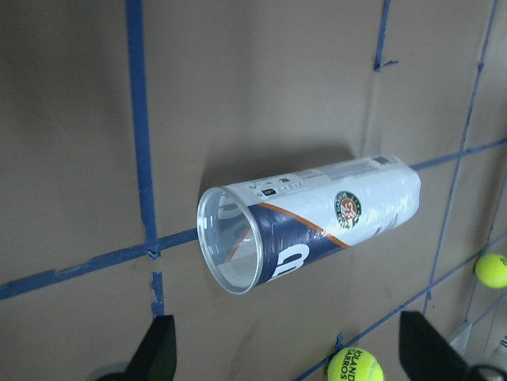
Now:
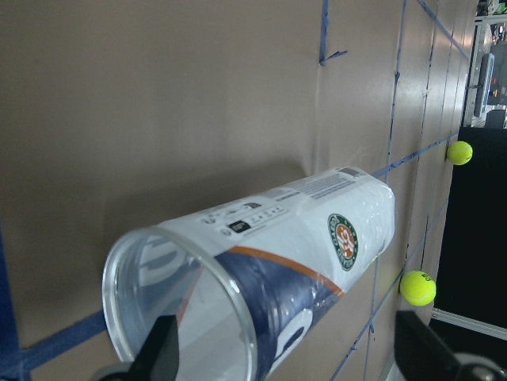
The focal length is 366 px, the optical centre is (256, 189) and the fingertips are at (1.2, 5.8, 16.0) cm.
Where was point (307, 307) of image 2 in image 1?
[304, 243]
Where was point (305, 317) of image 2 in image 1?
[302, 248]
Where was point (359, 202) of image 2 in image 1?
[373, 185]
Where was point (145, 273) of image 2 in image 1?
[221, 212]
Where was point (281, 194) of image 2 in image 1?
[308, 174]
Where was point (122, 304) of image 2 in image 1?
[207, 226]
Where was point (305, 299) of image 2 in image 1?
[302, 238]
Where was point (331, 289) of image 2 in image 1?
[327, 237]
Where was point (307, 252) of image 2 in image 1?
[312, 212]
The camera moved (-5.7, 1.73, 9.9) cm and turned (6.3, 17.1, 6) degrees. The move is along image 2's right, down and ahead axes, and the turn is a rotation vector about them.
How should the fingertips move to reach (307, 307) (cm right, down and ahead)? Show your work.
Same point in image 1: (304, 243)
Lens distortion: small
Without the rotation = (304, 243) rotated by (-6.3, -17.1, -6) degrees = (202, 286)
Parallax in x = 202 - 307 = -105 px
Pixels from centre = 202 - 256 = -54 px
Depth = (focal length * move right - pixels from centre * move ahead) / parallax = (366 * (-5.7) - (-54) * 9.9) / (-105) = (-2086.2 - (-534.6)) / (-105) = -1551.6 / (-105) = 14.8 cm
Right of the camera = (x - centre x) * depth / focal length = (307 - 256) * 14.8 / 366 = 2.1 cm
Down from the camera = (y - centre y) * depth / focal length = (307 - 189) * 14.8 / 366 = 4.8 cm
Offset = (right, down, depth) - fingertips = (2.1, 4.8, 14.8) - (1.2, 5.8, 16.0) = (0.9, -1.0, -1.2) cm
Between the fingers? maybe
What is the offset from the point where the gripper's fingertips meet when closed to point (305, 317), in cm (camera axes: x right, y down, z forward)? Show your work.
Same point in image 1: (302, 248)
Lens distortion: small
Without the rotation = (302, 248) rotated by (-6.3, -17.1, -6) degrees = (200, 291)
Parallax in x = 200 - 305 = -105 px
Pixels from centre = 200 - 256 = -56 px
Depth = (focal length * move right - pixels from centre * move ahead) / parallax = (366 * (-5.7) - (-56) * 9.9) / (-105) = (-2086.2 - (-554.4)) / (-105) = -1531.8 / (-105) = 14.6 cm
Right of the camera = (x - centre x) * depth / focal length = (305 - 256) * 14.6 / 366 = 2.0 cm
Down from the camera = (y - centre y) * depth / focal length = (317 - 189) * 14.6 / 366 = 5.1 cm
Offset = (right, down, depth) - fingertips = (2.0, 5.1, 14.6) - (1.2, 5.8, 16.0) = (0.8, -0.7, -1.4) cm
Between the fingers? yes
